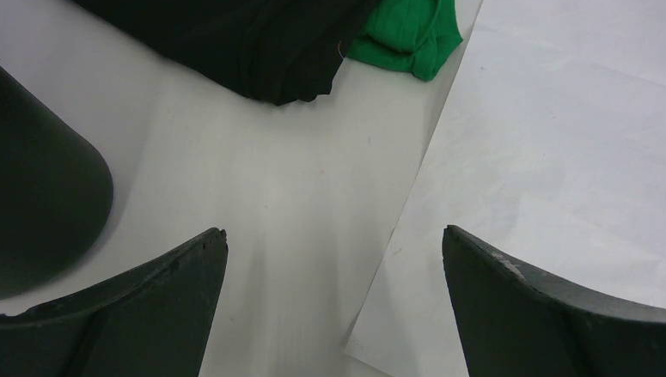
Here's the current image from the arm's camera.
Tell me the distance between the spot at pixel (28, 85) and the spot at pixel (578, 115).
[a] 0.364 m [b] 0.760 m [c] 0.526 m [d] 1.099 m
a
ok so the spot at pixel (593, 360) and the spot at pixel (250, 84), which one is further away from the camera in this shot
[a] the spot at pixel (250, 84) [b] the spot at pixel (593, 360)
a
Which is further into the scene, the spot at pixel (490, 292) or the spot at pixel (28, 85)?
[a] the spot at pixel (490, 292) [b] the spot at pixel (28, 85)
b
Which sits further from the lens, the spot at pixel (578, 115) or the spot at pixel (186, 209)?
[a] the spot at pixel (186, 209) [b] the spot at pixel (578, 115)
b
